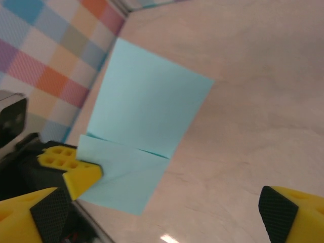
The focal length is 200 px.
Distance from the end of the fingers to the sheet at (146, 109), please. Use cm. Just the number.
11.3

